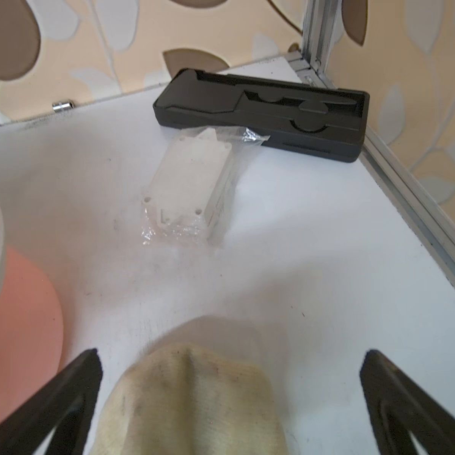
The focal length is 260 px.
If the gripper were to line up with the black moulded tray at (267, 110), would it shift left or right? right
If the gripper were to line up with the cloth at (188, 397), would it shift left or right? left
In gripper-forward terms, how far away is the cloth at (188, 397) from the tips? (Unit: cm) 3
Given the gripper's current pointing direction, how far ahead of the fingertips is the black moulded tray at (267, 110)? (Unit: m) 0.26
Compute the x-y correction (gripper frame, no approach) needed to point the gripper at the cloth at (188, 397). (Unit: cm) left: 3 / down: 7
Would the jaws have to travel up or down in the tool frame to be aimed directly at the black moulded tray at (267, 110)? up
